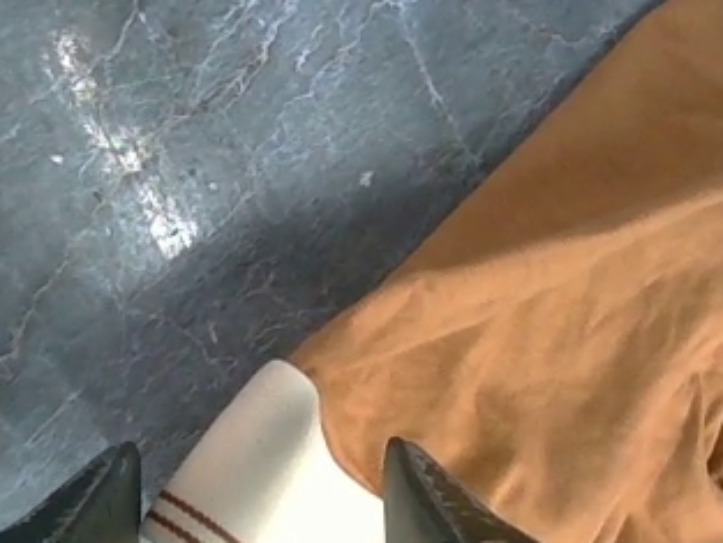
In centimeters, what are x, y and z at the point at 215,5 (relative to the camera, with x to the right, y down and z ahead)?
(-2.6, -4.7, 16.3)

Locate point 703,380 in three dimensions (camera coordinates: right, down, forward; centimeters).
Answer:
(9.3, 3.0, 25.5)

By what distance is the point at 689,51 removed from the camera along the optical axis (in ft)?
0.71

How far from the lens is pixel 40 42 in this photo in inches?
5.80

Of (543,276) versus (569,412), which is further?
(569,412)

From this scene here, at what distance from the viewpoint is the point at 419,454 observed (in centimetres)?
13.4

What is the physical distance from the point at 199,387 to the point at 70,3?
2.89 inches

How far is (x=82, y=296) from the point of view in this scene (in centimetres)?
15.9

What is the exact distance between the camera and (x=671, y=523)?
254 millimetres

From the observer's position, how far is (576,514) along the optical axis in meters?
0.22

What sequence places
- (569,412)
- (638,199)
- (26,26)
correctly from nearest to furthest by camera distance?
(26,26) → (638,199) → (569,412)

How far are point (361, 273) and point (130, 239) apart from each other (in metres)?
0.05

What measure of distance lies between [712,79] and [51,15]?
146 millimetres

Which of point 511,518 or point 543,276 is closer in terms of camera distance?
point 543,276

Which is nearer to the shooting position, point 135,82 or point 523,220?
point 135,82

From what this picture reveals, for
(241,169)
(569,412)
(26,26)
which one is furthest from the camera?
(569,412)

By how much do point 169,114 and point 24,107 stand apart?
1.01 inches

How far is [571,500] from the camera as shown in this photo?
22.1 cm

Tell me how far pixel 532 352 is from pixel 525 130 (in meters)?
0.05

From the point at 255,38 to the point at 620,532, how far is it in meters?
0.16

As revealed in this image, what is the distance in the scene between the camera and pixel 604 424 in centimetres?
22.8

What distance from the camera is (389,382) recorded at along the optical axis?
0.639 feet

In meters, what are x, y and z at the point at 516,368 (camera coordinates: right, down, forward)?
(0.036, 0.023, 0.217)
